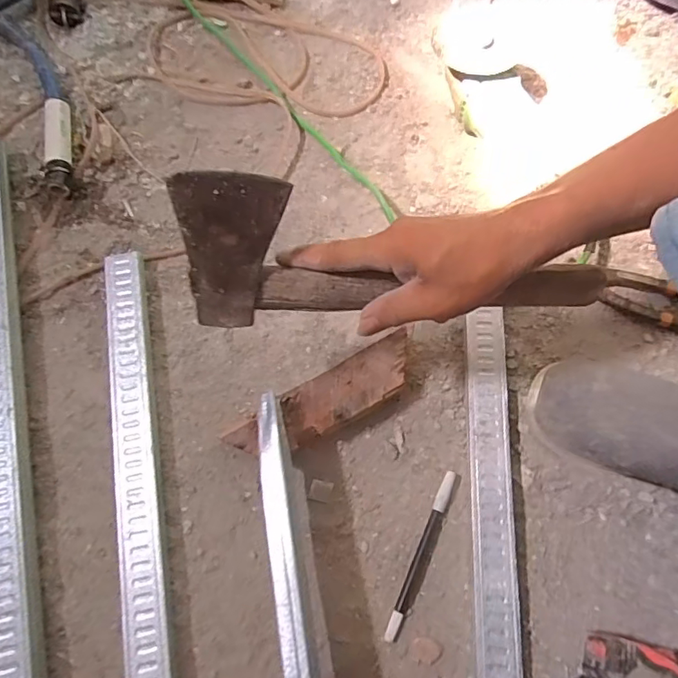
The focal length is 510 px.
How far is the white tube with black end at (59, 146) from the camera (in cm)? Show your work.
Edge pixels: (57, 98), (57, 191)
Actual size across the view ~ 10.3 cm
Apparent size = 191 - 98 = 93 px
Depth = focal length * actual size / apparent size = 510 * 10.3 / 93 = 56.5 cm
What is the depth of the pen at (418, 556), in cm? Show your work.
Edge pixels: (453, 471), (387, 643)
Actual size across the view ~ 15.8 cm
Apparent size = sqrt((453 - 387)**2 + (643 - 471)**2) = 184 px
Depth = focal length * actual size / apparent size = 510 * 15.8 / 184 = 43.8 cm
